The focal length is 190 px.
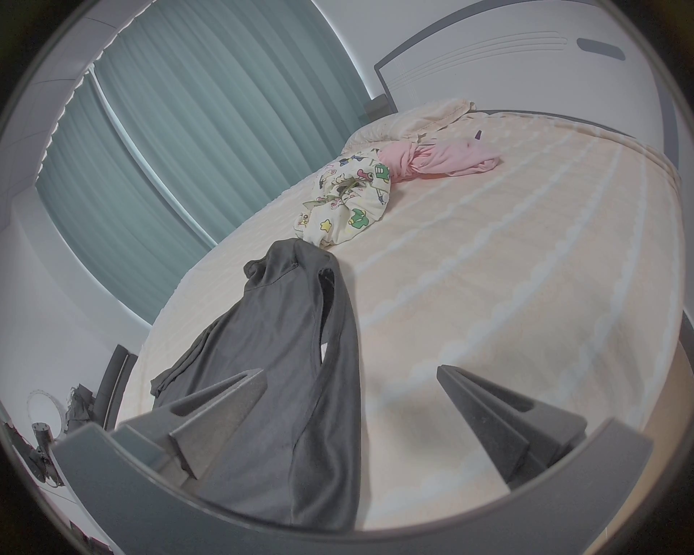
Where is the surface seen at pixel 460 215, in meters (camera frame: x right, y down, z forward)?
(0.158, -0.086, 0.228)

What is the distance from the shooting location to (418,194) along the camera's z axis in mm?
319

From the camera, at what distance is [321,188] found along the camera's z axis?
0.413 meters

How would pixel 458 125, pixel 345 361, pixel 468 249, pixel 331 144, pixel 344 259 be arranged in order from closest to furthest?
pixel 345 361 < pixel 468 249 < pixel 344 259 < pixel 458 125 < pixel 331 144

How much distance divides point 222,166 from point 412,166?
1506mm

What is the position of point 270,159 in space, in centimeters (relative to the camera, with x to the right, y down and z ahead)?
(-59.1, -92.4, 125.1)

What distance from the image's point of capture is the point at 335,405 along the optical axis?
0.455ft

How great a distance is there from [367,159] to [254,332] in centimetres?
35.8

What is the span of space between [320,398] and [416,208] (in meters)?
0.299

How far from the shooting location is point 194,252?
1434 millimetres

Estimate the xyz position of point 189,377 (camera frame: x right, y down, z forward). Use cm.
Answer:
(-31.2, 19.8, 27.7)

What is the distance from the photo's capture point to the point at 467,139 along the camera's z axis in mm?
289

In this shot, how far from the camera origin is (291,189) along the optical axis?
3.417 feet

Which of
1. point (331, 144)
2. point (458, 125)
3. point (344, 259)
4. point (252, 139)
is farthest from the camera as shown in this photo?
point (331, 144)

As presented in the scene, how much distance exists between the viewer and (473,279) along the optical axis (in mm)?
163

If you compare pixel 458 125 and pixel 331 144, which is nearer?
pixel 458 125

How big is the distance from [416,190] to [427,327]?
281mm

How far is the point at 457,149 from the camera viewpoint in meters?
0.281

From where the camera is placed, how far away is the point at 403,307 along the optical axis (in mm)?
184

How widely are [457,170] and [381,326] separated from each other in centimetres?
32.3

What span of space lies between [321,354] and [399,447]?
117 millimetres

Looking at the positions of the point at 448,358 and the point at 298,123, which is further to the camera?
the point at 298,123
